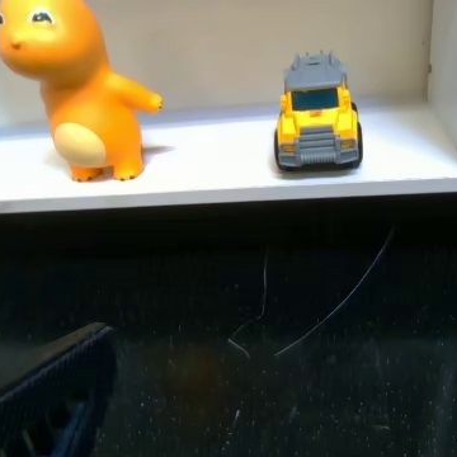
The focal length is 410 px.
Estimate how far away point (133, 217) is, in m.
0.462
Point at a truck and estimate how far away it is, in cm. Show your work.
Position in the image: (319, 114)
Edge pixels: (279, 112), (355, 109)
Span in pixels = √((355 − 279)² + (112 − 109)²) = 76 px
Physical span ≈ 5.3 cm
Distance = focal length × physical span / span in pixels = 410 × 5.3 / 76 = 28.6 cm
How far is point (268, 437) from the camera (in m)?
0.237
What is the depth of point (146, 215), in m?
0.464
